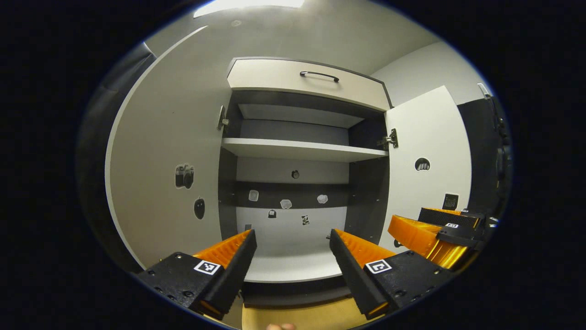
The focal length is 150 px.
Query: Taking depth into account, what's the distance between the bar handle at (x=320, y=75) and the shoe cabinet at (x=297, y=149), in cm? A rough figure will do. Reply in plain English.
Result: Measured point to point, the bar handle at (x=320, y=75) and the shoe cabinet at (x=297, y=149) are 27 cm apart.
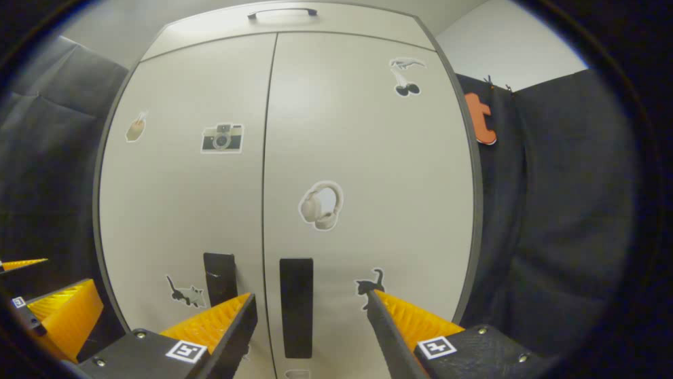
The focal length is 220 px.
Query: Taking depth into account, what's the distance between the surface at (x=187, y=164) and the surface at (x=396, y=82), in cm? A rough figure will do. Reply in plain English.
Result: Measured point to point, the surface at (x=187, y=164) and the surface at (x=396, y=82) are 28 cm apart.
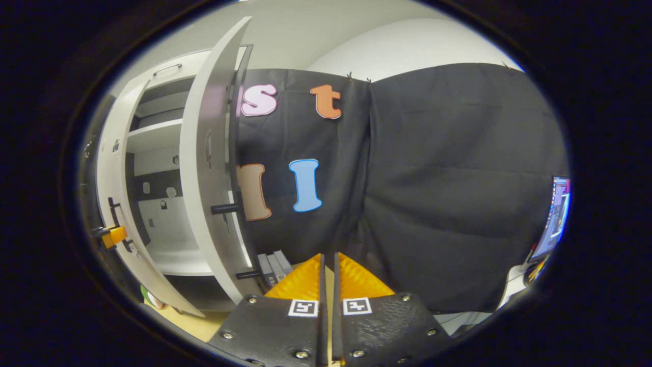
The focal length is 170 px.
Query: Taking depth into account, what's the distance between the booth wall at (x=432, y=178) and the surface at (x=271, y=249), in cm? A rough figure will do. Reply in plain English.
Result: Measured point to point, the booth wall at (x=432, y=178) and the surface at (x=271, y=249) are 97 cm apart.
